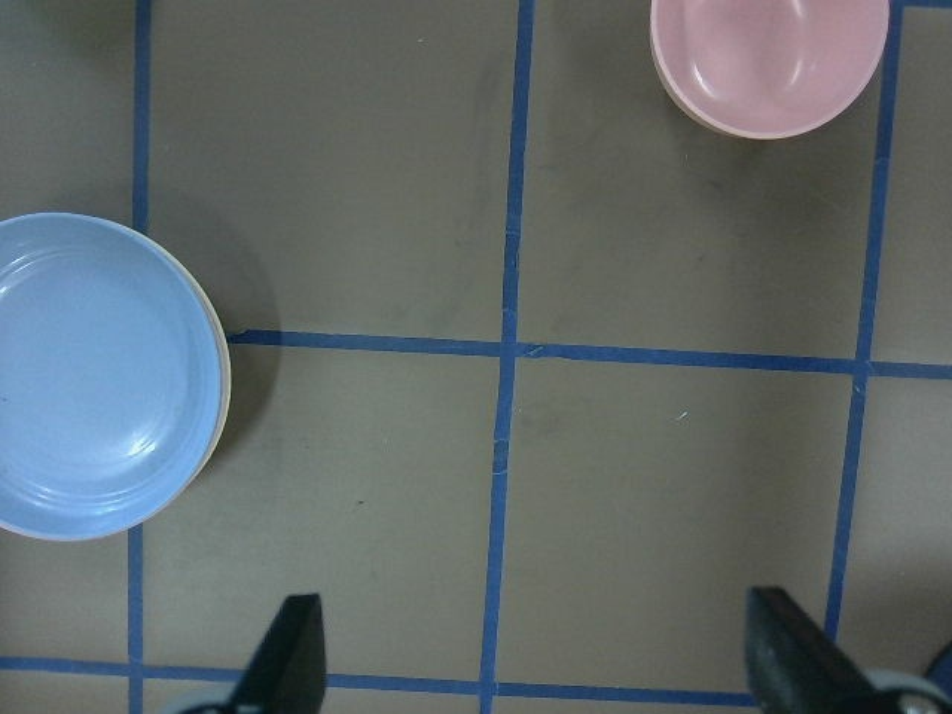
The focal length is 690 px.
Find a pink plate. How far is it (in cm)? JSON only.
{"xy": [751, 67], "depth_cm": 44.0}
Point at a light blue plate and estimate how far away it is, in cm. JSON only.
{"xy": [116, 378], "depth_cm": 45.5}
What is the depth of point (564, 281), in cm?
45.6
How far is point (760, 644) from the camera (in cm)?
13.9
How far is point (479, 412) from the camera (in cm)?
46.4
